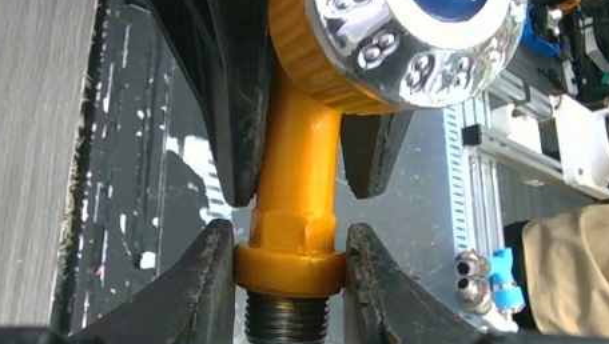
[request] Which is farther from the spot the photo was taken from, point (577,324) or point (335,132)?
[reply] point (577,324)
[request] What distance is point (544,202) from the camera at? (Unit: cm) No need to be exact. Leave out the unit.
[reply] 95
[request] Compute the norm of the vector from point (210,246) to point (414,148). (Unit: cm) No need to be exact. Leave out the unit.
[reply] 60
